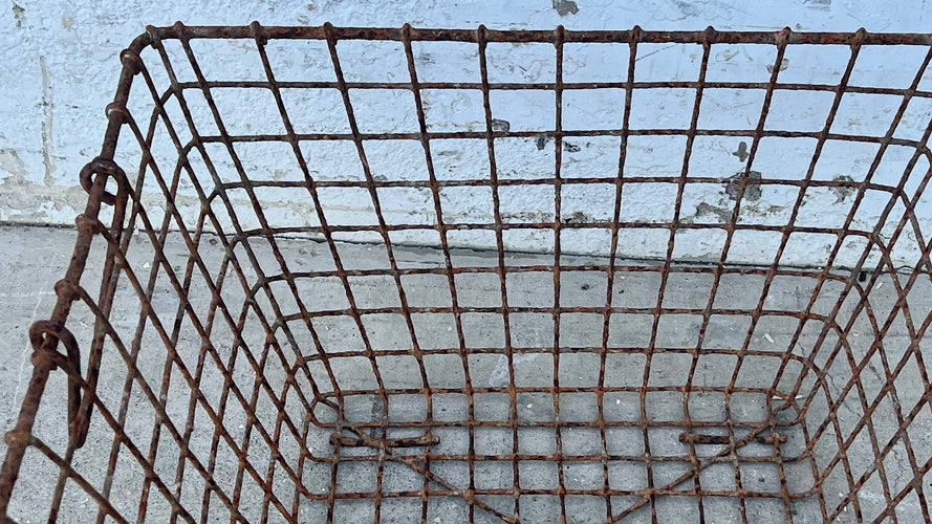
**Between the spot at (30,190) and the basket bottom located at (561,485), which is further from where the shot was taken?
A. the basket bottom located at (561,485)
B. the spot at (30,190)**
B

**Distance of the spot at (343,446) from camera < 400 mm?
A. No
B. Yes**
A

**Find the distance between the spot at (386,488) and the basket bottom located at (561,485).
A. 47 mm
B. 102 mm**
B

